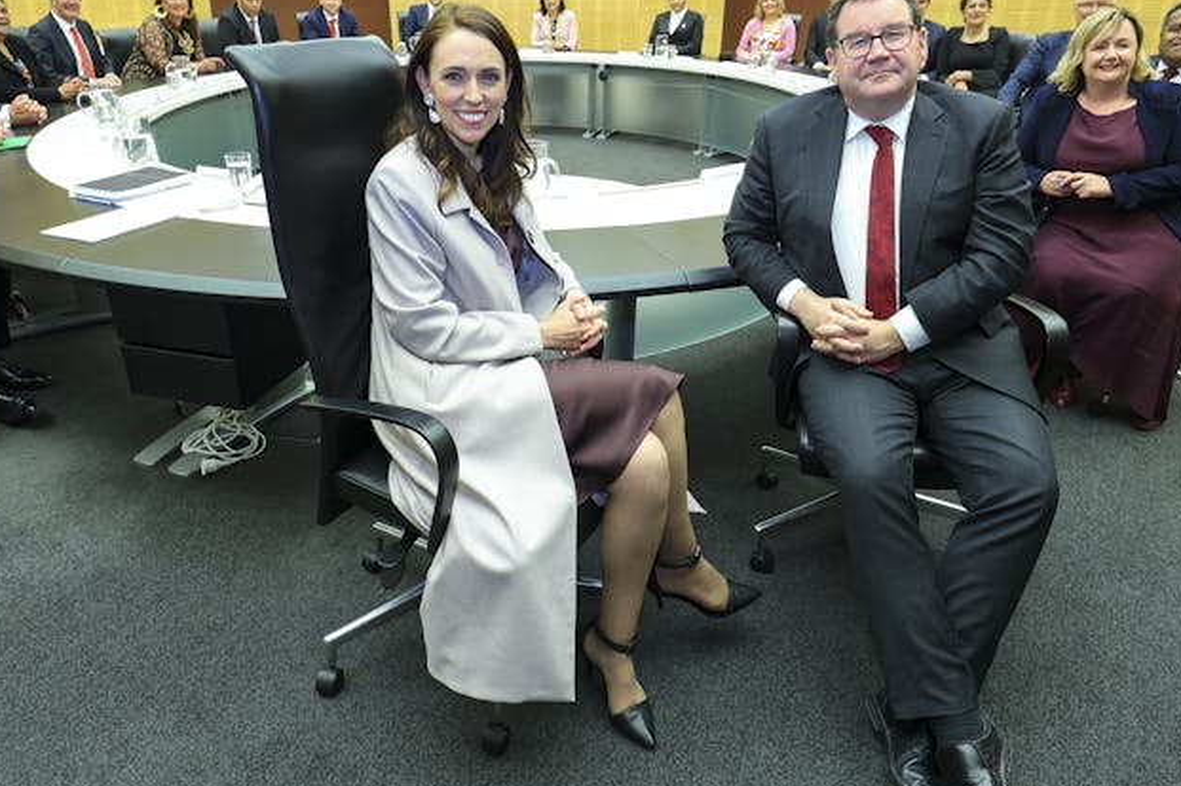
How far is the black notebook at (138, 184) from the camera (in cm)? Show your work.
Edges: (76, 199), (184, 169)
True size ≈ 30.8 cm
Apparent size = √((184 − 76)² + (199 − 169)²) = 112 px
Focal length ≈ 860 px
Depth = focal length × true size / apparent size = 860 × 30.8 / 112 = 236.5 cm
